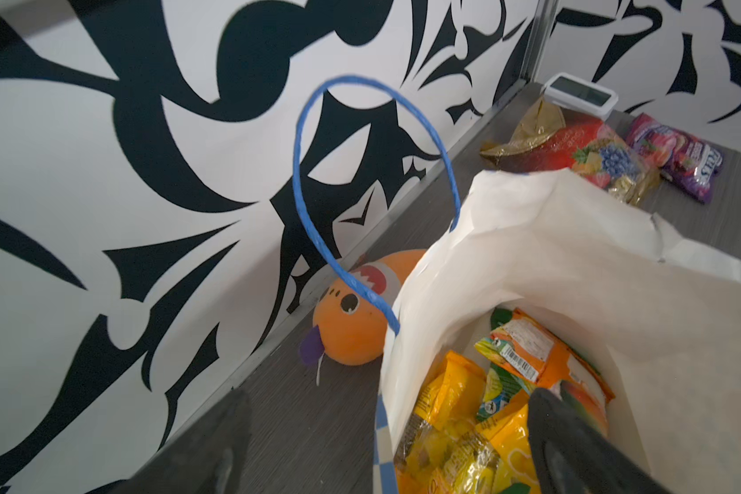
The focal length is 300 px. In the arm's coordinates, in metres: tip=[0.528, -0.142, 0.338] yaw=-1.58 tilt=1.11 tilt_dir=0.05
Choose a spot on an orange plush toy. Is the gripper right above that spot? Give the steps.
Orange plush toy: at (350, 325)
Going straight down, the gripper lands at: (396, 425)
Error right in the image ≈ -0.064 m
Error up in the image ≈ 0.111 m
Image right, in the arm's axes = (cos(yaw), sin(yaw)) = (cos(-1.58), sin(-1.58)) = (-0.009, -1.000)
Image up, in the arm's axes = (-sin(yaw), cos(yaw)) = (1.000, -0.009)
Move = error right × image right + error up × image up = -0.064 × (-0.009, -1.000) + 0.111 × (1.000, -0.009) = (0.112, 0.063) m
Goal = tip + move = (0.528, -0.142) + (0.112, 0.063) = (0.640, -0.079) m
Length of the move = √(0.112² + 0.063²) = 0.129 m
Lined up (within 0.02 m)? 0.129 ≥ 0.02, so no
